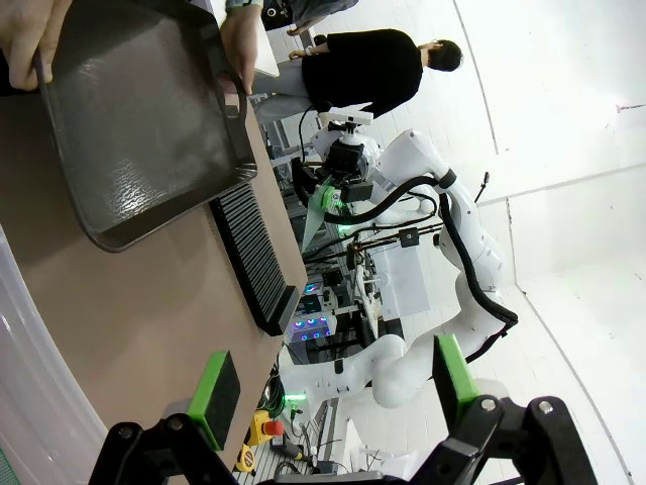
Between pixel (23, 186) and pixel (579, 342), the one that comes first in depth is pixel (23, 186).
The estimated depth of pixel (318, 465) from the camera is 1.12 meters.
The camera's distance to pixel (603, 201) comes out to 3.71 meters.
The range from the camera to pixel (461, 33) is 3.31 meters.
From the viewpoint of this photo, pixel (400, 124) is 3.80 meters away.
